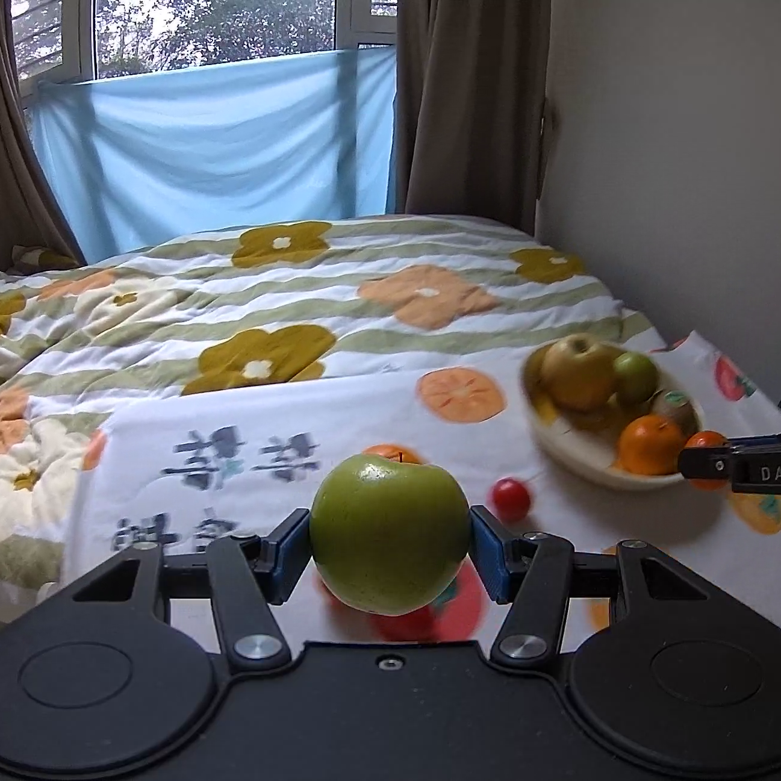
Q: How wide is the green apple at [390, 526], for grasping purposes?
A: around 48 mm
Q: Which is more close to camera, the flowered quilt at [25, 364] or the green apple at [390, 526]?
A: the green apple
